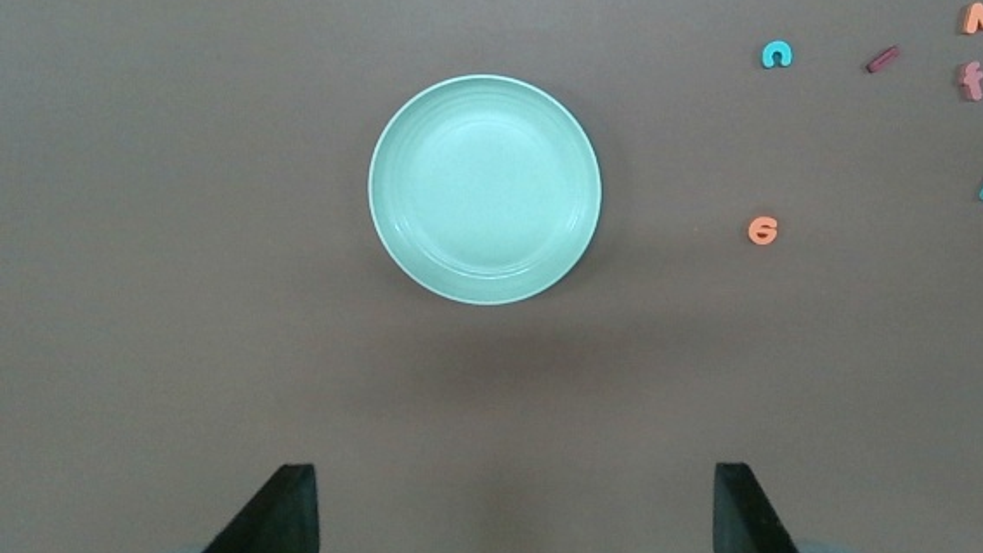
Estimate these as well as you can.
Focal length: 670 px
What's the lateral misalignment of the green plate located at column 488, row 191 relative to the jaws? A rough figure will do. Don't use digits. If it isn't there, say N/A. Left two inches.
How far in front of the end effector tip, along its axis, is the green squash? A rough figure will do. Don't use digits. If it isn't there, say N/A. N/A
